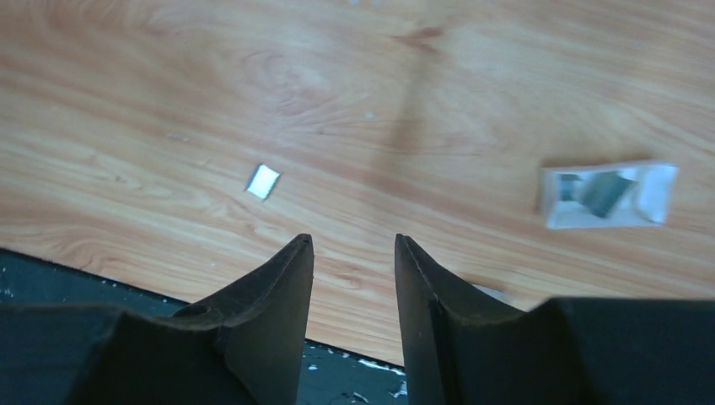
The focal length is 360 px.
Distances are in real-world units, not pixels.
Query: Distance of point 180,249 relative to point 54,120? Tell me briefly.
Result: About 10.5 cm.
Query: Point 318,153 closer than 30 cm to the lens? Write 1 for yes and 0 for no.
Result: 1
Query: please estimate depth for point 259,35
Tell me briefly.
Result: Maybe 18.0 cm.
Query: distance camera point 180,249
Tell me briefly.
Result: It's 23.7 cm away.
